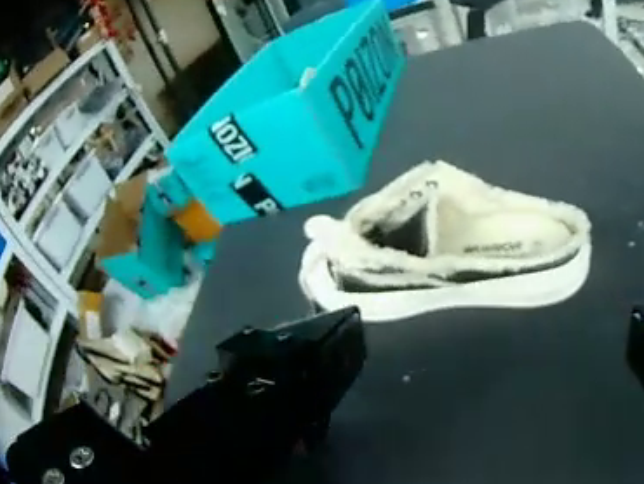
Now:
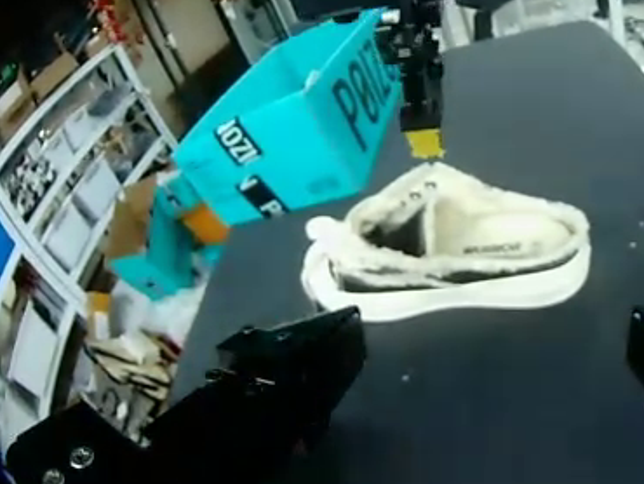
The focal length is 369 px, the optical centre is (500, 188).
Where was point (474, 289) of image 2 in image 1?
[475, 289]
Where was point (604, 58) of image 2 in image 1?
[601, 58]
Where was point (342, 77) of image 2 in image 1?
[338, 74]
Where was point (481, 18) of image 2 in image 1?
[474, 16]
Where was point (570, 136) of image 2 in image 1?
[567, 136]
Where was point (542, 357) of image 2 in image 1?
[543, 356]
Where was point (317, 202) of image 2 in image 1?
[312, 201]
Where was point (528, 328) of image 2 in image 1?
[529, 327]
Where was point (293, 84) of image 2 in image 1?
[288, 81]
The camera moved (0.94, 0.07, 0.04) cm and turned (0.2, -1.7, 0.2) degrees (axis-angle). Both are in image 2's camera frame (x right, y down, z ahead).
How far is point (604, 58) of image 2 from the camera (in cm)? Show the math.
Match in image 1: (601, 58)
Lens distortion: too large to triangulate
Estimated depth ≈ 56.6 cm
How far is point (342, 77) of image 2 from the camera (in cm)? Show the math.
Match in image 1: (338, 74)
Lens distortion: too large to triangulate
Estimated depth ≈ 43.2 cm
